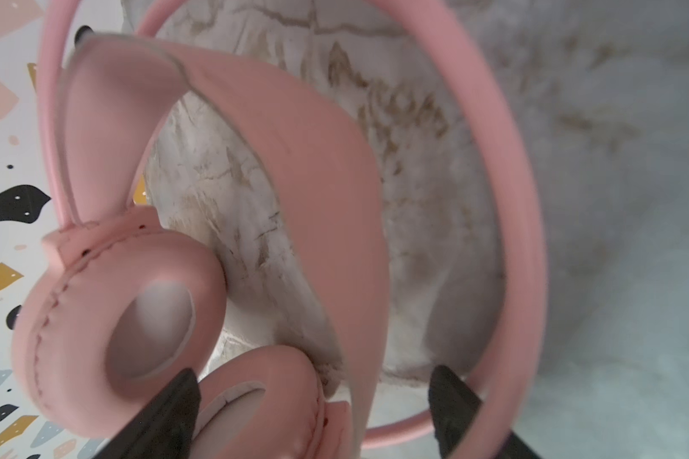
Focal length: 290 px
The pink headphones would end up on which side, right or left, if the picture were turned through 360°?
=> left
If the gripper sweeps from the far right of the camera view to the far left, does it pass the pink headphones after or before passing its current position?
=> after
